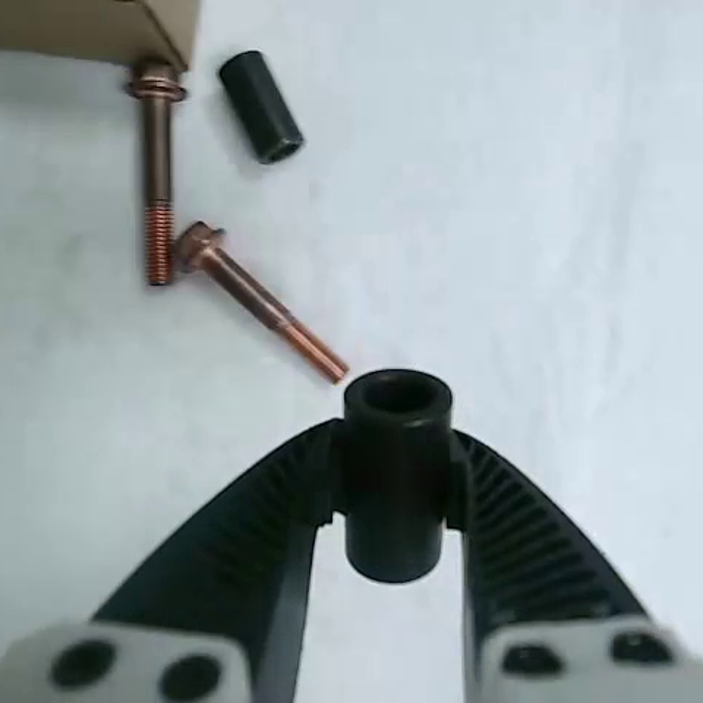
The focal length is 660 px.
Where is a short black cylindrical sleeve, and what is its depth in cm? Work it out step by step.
Pixel: (262, 126)
Opposite edges: (237, 118), (283, 95)
Apparent span = sqrt((283 - 237)^2 + (118 - 95)^2) = 51 px
Actual span: about 1.8 cm
Distance from the camera = focal length * actual span / apparent span = 660 * 1.8 / 51 = 23.3 cm
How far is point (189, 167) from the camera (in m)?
0.237
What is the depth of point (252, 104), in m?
0.223
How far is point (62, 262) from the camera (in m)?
0.235
